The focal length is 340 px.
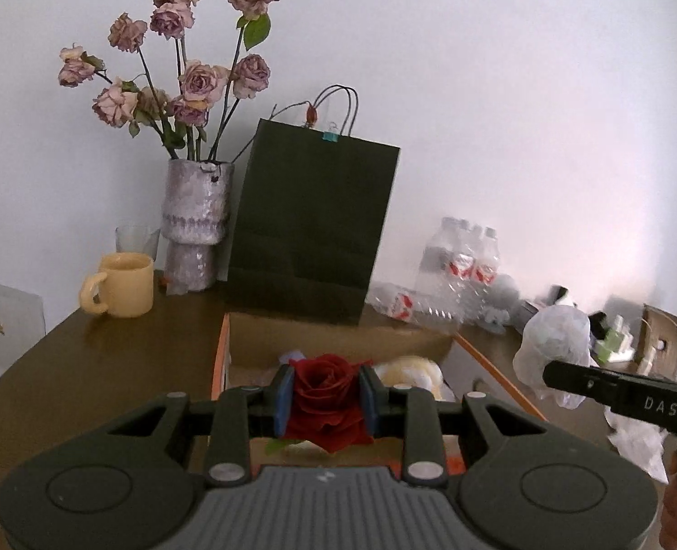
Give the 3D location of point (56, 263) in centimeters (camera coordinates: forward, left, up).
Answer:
(65.3, 72.7, 3.9)

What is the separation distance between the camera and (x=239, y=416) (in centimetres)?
8.0

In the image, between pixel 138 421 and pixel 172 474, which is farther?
pixel 138 421

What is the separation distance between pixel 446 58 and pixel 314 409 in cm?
75.5

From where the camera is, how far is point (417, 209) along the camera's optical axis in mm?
710

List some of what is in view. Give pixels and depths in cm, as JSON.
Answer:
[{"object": "orange-rimmed cardboard box", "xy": [329, 337], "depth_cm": 43.2}, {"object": "yellow mug", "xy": [123, 284], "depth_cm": 43.3}, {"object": "yellow plush toy", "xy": [414, 371], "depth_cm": 29.5}, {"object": "dark paper bag", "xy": [311, 225], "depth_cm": 58.3}]

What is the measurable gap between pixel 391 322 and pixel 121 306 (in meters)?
0.491

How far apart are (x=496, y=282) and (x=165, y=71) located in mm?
877

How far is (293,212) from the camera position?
1.883 feet

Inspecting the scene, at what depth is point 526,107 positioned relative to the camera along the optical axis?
65.2 centimetres

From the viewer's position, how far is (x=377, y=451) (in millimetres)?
309

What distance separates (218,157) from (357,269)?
36.1 cm

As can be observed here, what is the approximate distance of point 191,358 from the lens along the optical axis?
0.404 m

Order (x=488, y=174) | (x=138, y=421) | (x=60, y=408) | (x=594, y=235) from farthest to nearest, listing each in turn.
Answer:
(x=594, y=235), (x=488, y=174), (x=60, y=408), (x=138, y=421)

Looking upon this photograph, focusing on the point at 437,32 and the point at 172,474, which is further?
the point at 437,32

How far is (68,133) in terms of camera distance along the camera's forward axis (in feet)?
1.846

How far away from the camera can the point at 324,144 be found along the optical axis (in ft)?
1.833

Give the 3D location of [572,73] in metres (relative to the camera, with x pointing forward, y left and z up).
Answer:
(0.624, -0.631, 0.548)
